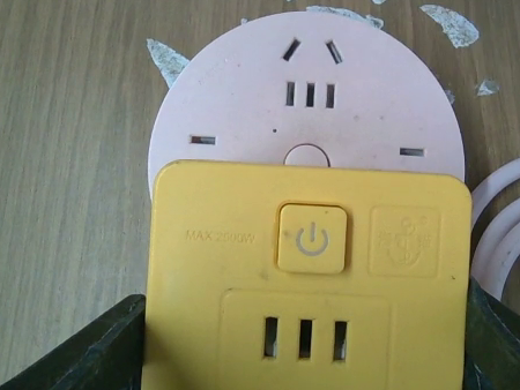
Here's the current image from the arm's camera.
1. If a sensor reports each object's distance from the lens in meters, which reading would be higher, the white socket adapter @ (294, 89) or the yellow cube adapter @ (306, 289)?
the white socket adapter
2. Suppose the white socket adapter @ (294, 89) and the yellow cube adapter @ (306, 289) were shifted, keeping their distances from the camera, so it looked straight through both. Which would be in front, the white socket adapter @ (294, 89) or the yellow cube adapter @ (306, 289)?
the yellow cube adapter
